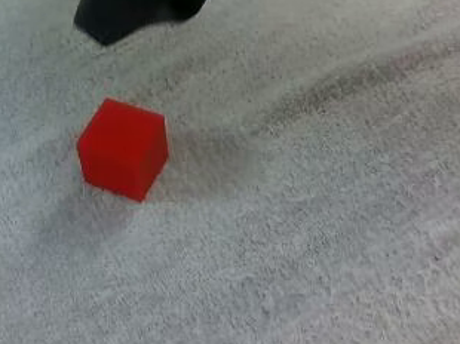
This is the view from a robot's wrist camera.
| the small solid red cube width | 5.1 centimetres |
